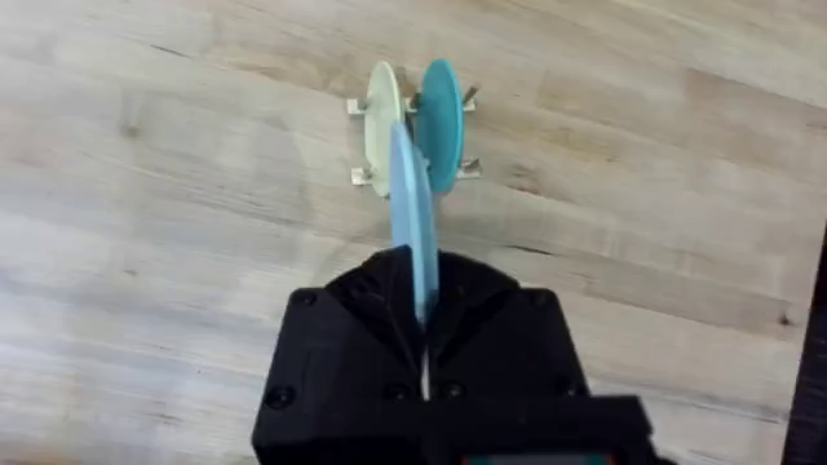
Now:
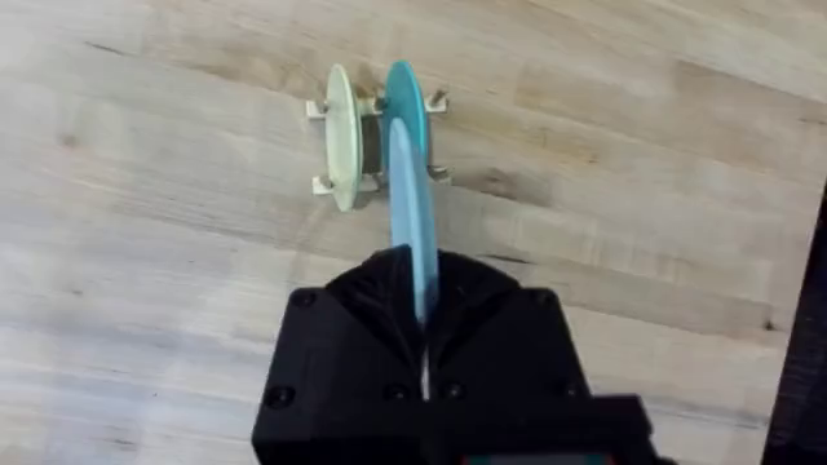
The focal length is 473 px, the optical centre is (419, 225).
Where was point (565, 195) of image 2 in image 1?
[585, 191]
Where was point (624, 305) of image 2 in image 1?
[643, 297]
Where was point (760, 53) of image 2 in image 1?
[766, 62]
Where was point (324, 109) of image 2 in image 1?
[364, 106]
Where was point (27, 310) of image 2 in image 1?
[85, 288]
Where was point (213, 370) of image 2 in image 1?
[254, 349]
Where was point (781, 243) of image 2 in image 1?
[793, 241]
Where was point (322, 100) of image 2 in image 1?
[362, 98]
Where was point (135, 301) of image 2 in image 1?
[183, 282]
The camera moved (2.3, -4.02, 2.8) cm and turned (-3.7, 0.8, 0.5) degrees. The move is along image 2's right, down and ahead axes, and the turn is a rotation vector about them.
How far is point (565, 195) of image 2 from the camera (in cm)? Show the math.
Match in image 1: (585, 191)
Lens distortion: small
Corrected for the turn = (585, 191) rotated by (3.7, -0.8, -0.5) degrees = (578, 159)
Parallax in y = 159 - 195 = -36 px
Pixels from centre = 159 - 225 = -66 px
Depth = (focal length · move down - pixels from centre · move ahead) / parallax = (473 · (-4.02) - (-66) · 2.8) / (-36) = (-1901.46 - (-184.8)) / (-36) = -1716.66 / (-36) = 47.7 cm
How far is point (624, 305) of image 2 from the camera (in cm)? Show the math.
Match in image 1: (643, 297)
Lens distortion: small
Corrected for the turn = (643, 297) rotated by (3.7, -0.8, -0.5) degrees = (634, 264)
Parallax in y = 264 - 305 = -41 px
Pixels from centre = 264 - 225 = 39 px
Depth = (focal length · move down - pixels from centre · move ahead) / parallax = (473 · (-4.02) - 39 · 2.8) / (-41) = (-1901.46 - 109.2) / (-41) = -2010.66 / (-41) = 49.0 cm
